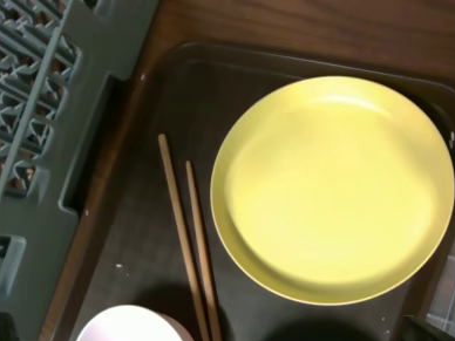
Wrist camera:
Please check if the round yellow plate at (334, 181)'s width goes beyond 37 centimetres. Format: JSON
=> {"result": false}
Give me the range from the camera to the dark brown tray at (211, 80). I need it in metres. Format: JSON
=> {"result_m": 0.378}
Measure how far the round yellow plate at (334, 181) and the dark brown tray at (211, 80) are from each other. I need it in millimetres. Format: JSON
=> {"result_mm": 158}
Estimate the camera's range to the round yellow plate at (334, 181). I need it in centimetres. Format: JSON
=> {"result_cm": 31.7}
